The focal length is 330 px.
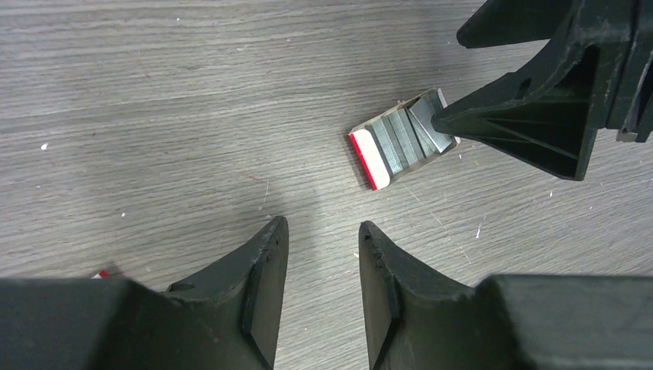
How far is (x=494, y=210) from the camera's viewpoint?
0.24m

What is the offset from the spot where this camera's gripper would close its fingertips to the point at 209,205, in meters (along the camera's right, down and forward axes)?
(-0.060, -0.008, 0.028)

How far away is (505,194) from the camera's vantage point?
0.25m

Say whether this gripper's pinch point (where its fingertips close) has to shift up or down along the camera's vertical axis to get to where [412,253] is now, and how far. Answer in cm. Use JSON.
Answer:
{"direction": "down", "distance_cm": 2.7}

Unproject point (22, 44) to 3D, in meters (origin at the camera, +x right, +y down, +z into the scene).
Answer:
(-0.137, -0.065, 0.149)

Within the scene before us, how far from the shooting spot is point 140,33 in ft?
0.54

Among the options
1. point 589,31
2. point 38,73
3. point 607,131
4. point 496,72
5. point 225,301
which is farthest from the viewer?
point 607,131

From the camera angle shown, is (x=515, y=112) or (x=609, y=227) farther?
(x=609, y=227)

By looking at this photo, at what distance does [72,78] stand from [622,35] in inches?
8.43

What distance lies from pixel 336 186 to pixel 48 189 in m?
0.14

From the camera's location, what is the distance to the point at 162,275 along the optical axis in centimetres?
17.1

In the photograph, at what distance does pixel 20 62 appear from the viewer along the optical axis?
5.86 inches

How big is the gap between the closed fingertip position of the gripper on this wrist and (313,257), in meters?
0.06

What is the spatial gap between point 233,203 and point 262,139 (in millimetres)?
39

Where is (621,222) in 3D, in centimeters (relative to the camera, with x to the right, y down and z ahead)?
(26.4, 3.1, 29.3)

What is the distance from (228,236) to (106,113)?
0.279ft

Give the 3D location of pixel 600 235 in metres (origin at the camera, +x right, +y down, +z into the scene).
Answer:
(0.237, 0.042, 0.284)

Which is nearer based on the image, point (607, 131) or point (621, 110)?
point (621, 110)

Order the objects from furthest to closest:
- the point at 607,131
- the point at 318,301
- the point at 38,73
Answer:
the point at 607,131, the point at 318,301, the point at 38,73

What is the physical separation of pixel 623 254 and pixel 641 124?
22.7cm

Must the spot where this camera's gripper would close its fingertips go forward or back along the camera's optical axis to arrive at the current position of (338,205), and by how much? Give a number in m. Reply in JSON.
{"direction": "forward", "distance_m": 0.053}

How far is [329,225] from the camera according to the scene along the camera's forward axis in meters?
0.20

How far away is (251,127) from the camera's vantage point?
0.603 ft

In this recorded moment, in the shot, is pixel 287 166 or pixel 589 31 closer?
pixel 589 31

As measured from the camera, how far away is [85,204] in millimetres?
159

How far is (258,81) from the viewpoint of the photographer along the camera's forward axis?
0.18 meters

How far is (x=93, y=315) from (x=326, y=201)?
0.17 metres
